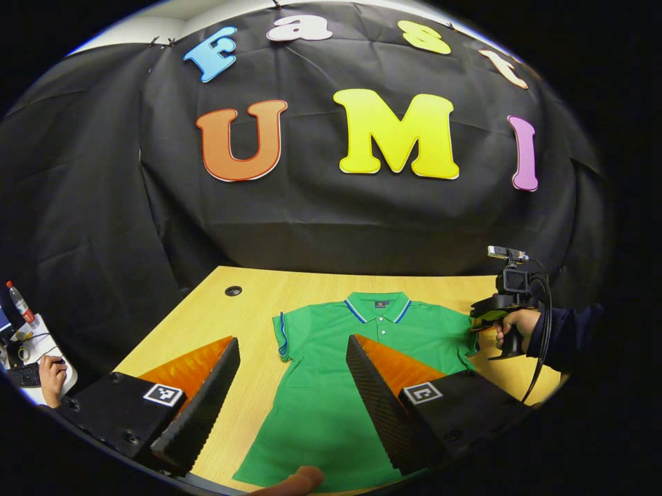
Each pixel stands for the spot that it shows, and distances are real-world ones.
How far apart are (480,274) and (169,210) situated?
3.698ft

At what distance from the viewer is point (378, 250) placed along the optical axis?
646 mm

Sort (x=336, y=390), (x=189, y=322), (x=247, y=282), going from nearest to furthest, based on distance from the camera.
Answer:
1. (x=336, y=390)
2. (x=189, y=322)
3. (x=247, y=282)

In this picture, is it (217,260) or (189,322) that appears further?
(217,260)

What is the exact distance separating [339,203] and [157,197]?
63.1cm

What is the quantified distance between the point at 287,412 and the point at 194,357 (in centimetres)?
27.1

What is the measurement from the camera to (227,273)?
2.191ft

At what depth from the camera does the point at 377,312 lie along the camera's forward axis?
0.501m

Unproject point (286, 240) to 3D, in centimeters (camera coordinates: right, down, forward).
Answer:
(-13.5, -2.8, 66.1)

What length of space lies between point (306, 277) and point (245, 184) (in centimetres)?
37.5

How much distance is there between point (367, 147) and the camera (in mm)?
536

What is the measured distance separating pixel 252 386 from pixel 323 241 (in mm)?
475

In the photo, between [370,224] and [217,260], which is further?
[217,260]

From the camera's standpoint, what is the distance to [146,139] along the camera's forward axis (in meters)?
0.475

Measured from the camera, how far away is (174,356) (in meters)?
0.323

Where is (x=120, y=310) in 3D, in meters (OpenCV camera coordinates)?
(-0.719, 0.249, 0.470)

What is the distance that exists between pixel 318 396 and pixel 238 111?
847 mm

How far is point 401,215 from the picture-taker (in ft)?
1.936

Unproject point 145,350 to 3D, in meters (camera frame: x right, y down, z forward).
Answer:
(-0.409, 0.269, 0.314)

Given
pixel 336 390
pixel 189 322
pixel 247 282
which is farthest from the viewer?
pixel 247 282

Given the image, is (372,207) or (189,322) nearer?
(189,322)

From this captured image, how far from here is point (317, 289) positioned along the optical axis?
600 mm

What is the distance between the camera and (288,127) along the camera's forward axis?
537mm
